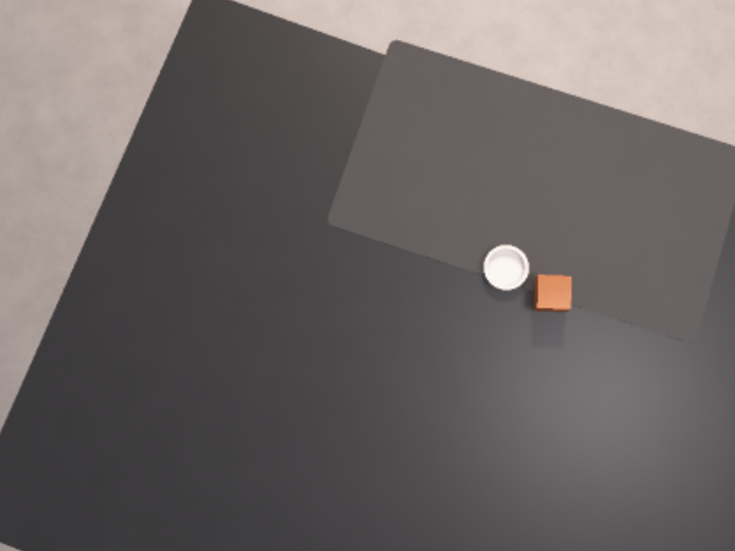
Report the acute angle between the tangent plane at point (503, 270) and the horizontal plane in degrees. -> 1
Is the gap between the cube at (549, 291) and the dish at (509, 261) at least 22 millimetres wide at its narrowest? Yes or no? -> no
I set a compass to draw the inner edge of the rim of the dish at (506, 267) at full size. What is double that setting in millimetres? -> 47
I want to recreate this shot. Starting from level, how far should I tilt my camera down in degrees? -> 81
